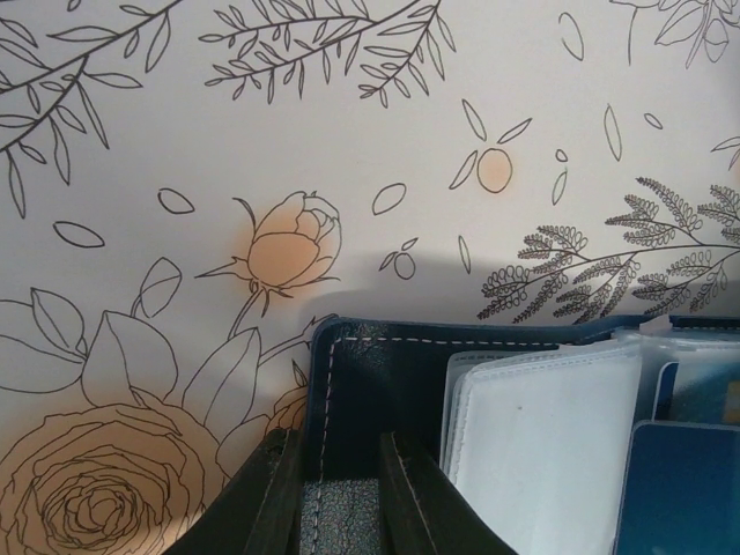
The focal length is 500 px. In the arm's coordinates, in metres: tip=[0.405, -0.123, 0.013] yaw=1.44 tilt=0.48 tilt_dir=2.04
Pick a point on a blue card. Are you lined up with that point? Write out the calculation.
Blue card: at (710, 491)
Going straight down, the gripper lands at: (336, 449)
Offset right in the image: about 0.082 m
Offset up in the image: about -0.018 m
Image right, in the arm's axes = (cos(yaw), sin(yaw)) = (cos(1.44), sin(1.44)) = (0.130, 0.991)
Image up, in the arm's axes = (-sin(yaw), cos(yaw)) = (-0.991, 0.130)
Move = offset right * image right + offset up * image up = 0.082 * (0.130, 0.991) + (-0.018) * (-0.991, 0.130) = (0.028, 0.079) m
Target = tip + move = (0.405, -0.123) + (0.028, 0.079) = (0.433, -0.044) m
Length of the move = sqrt(0.028^2 + 0.079^2) = 0.084 m
Lined up (within 0.02 m)? 0.084 >= 0.02, so no
